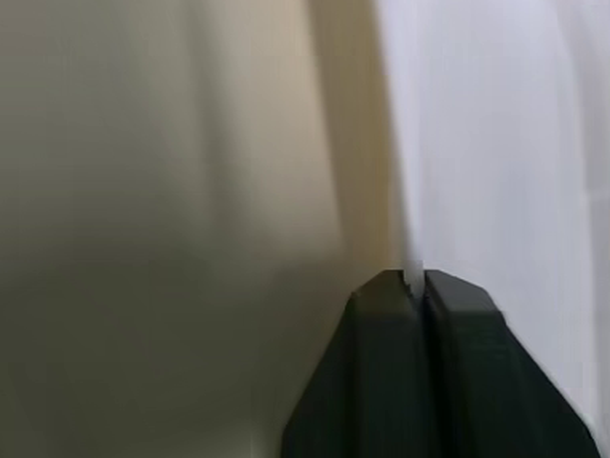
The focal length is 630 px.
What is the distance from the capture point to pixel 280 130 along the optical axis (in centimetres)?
10.1

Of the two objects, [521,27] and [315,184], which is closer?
[315,184]

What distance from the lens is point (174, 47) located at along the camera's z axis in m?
0.092

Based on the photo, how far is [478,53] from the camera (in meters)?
0.127

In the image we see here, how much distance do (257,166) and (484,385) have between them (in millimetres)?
49

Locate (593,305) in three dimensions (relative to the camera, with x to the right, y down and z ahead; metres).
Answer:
(0.066, 0.018, 0.139)

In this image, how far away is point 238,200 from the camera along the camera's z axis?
0.311ft

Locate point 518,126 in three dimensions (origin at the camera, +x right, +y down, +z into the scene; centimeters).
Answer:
(4.6, -2.2, 13.2)

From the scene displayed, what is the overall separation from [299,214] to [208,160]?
0.057ft

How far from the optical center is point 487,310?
0.245 ft

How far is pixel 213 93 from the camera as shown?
3.73 inches

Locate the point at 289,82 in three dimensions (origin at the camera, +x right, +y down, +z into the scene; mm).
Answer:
(-2, -24, 104)

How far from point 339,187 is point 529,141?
5.3cm

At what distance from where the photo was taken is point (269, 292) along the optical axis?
9.6cm

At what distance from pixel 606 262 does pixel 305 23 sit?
9.2 cm

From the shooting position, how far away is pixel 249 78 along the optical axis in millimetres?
99

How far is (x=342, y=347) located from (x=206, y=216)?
0.097ft

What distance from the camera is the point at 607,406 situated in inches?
5.41

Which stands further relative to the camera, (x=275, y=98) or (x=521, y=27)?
(x=521, y=27)

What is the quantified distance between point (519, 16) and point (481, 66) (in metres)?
0.023
